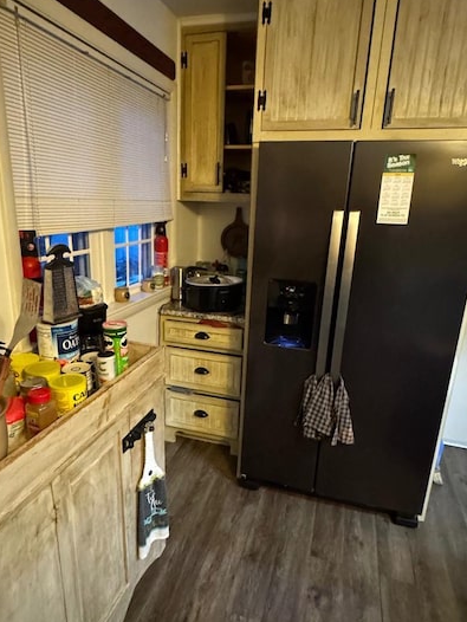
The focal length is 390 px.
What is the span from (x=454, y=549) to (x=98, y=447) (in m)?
1.75

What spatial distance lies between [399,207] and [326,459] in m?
1.25

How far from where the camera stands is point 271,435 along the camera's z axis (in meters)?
2.07

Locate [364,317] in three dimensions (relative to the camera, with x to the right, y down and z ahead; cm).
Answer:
(59, 3, 181)

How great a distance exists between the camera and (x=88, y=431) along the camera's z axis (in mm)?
1074

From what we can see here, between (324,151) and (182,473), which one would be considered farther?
(182,473)

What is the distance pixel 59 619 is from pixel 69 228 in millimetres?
1289

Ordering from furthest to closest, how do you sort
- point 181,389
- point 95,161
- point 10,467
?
point 181,389 > point 95,161 > point 10,467

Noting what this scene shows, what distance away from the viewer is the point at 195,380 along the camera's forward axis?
2.42 meters

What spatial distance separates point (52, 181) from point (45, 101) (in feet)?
0.88

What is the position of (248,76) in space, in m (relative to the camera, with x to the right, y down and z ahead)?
(0.09, -1.44, 2.45)

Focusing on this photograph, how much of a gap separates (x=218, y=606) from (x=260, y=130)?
2.03 m

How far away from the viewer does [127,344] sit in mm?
1434

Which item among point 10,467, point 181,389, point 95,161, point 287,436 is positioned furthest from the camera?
point 181,389

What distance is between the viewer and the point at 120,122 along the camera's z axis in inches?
73.2

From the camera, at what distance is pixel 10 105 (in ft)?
4.03

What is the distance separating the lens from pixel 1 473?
2.58ft

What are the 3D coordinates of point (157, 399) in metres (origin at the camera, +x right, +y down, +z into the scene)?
(-0.29, 0.34, 1.49)

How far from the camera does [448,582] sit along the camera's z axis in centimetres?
169

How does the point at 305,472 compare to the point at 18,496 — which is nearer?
the point at 18,496

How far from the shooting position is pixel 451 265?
1.68 metres

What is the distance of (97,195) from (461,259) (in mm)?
1575

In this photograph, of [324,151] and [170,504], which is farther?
[170,504]
